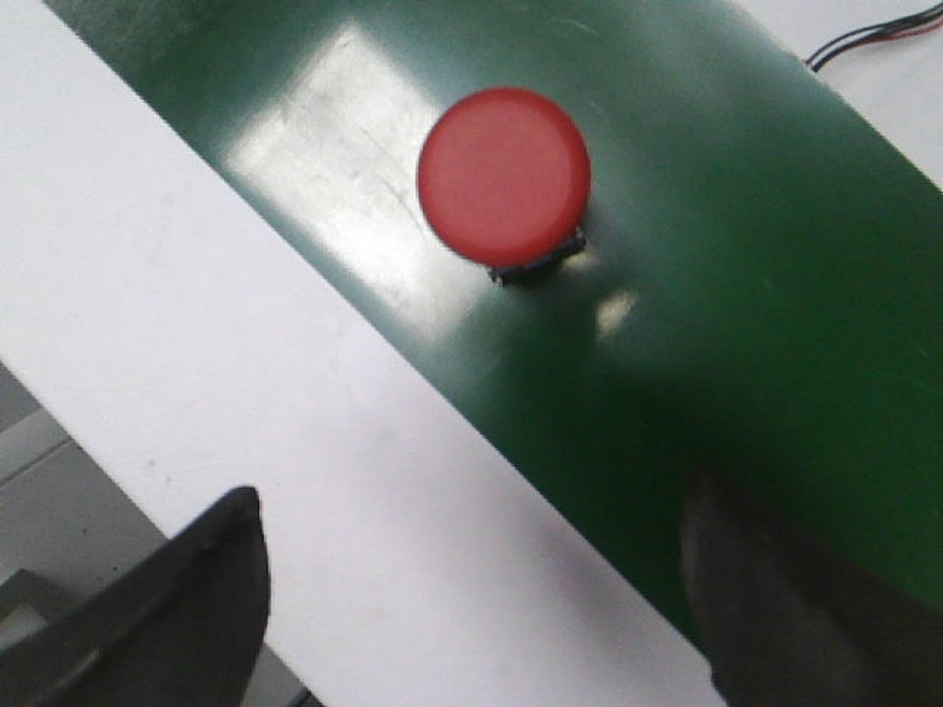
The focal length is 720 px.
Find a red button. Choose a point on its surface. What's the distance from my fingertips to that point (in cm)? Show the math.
Where the fingertips would meet: at (485, 535), depth: about 11.7 cm
Red button: at (503, 180), depth: about 13.7 cm
Ahead = object depth - fingertip depth = 13.7 - 11.7 = 2.0 cm
Right of the fingertips: about 0.4 cm
Down from the fingertips: about -6.2 cm
Straight-line distance = sqrt(ahead^2 + right^2 + down^2) = sqrt(2.0^2 + 0.4^2 + (-6.2)^2) = 6.5 cm
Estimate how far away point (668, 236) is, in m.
0.22
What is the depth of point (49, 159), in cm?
31.9
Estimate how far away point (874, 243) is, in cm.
21.5
